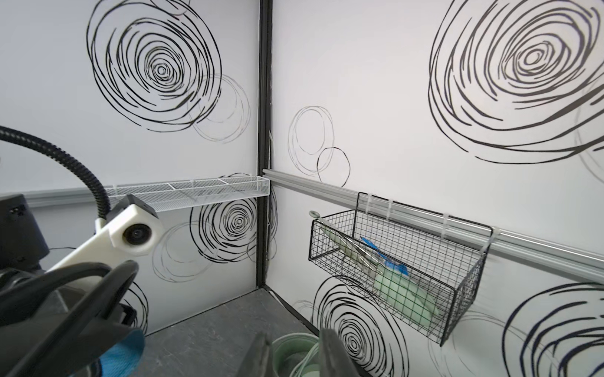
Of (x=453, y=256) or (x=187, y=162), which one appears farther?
(x=187, y=162)

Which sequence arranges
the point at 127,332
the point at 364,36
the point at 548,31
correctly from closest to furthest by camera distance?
the point at 127,332 < the point at 548,31 < the point at 364,36

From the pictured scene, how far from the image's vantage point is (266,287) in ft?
3.18

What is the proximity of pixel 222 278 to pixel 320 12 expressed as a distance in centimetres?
83.9

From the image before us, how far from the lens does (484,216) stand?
0.44 m

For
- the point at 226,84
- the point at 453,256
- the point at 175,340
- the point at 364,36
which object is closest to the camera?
the point at 453,256

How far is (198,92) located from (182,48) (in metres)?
0.11

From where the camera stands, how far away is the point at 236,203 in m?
0.88

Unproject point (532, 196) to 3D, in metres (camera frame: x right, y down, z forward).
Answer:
(0.355, 0.013, 0.394)

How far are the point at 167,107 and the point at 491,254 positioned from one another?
0.81m

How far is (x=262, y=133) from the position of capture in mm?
879

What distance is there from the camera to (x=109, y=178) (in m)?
0.62

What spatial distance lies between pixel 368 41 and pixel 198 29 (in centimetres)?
46.9

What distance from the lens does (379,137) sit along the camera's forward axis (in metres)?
0.58

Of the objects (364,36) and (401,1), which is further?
(364,36)

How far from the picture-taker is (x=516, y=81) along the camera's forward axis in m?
0.40

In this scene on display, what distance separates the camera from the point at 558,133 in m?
0.37

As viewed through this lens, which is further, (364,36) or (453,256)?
(364,36)

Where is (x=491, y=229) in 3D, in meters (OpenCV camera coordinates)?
(0.302, 0.062, 0.406)

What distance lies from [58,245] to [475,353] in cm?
93.6

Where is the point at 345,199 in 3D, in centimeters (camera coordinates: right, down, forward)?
(10.8, 2.7, 62.8)

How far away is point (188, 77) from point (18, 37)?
12.75 inches

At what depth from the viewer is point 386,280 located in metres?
0.39
